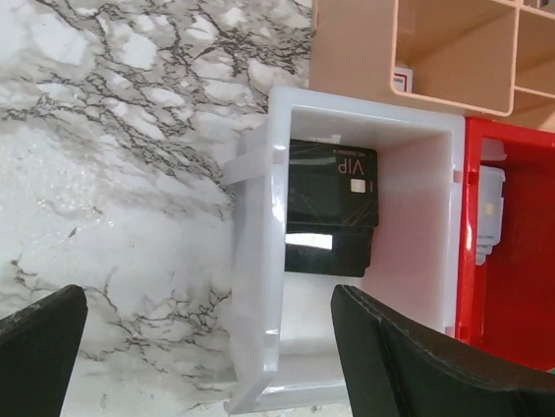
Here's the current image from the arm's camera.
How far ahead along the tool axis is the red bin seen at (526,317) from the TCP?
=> It's 7.6 centimeters.
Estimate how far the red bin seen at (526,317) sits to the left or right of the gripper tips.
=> 22.9 centimeters right to line up with the red bin seen at (526,317).
